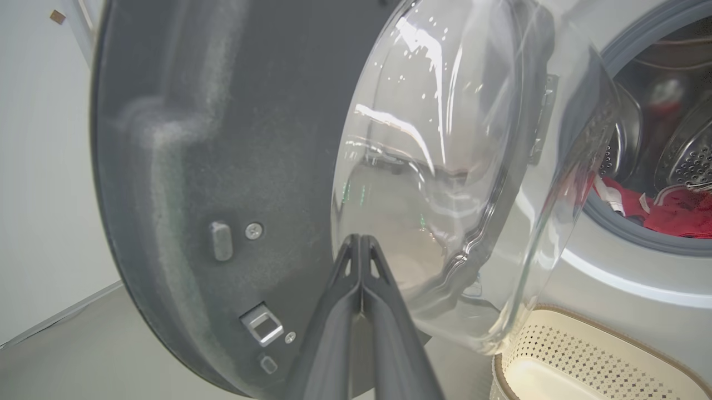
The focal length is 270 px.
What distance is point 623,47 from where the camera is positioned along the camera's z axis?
0.997 ft

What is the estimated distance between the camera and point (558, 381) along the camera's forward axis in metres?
0.482

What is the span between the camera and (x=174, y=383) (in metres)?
0.447

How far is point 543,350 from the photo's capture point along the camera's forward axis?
496 millimetres
